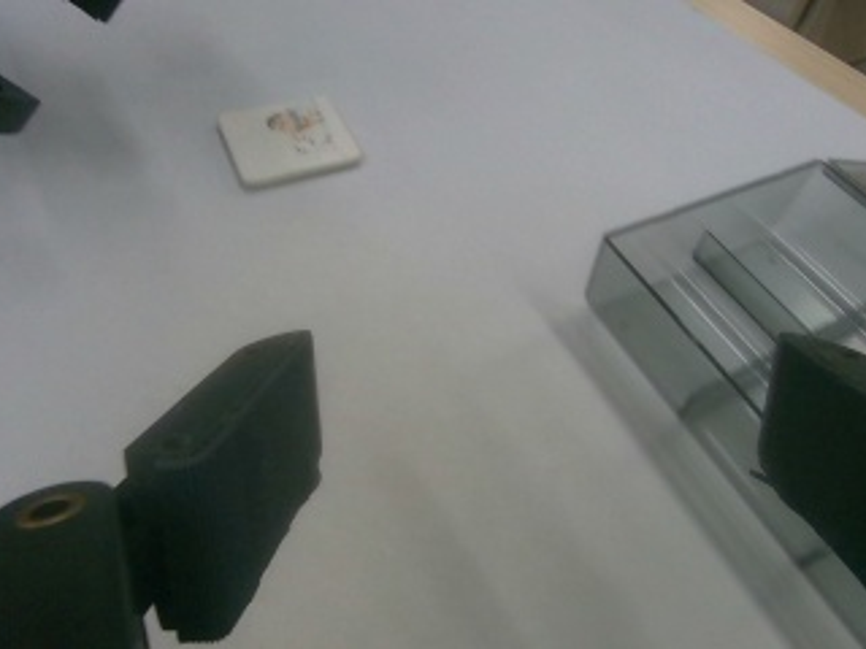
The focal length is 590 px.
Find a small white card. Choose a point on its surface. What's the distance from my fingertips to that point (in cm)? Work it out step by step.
Where the fingertips would meet: at (532, 358), depth: about 11.2 cm
Small white card: at (290, 141), depth: about 29.5 cm
Forward = object depth - fingertip depth = 29.5 - 11.2 = 18.3 cm
Right of the fingertips: about -10.7 cm
Down from the fingertips: about -9.8 cm
Distance = sqrt(forward^2 + right^2 + down^2) = sqrt(18.3^2 + (-10.7)^2 + (-9.8)^2) = 23.4 cm
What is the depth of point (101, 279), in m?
0.23
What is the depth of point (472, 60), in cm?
36.5
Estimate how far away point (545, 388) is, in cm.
22.7
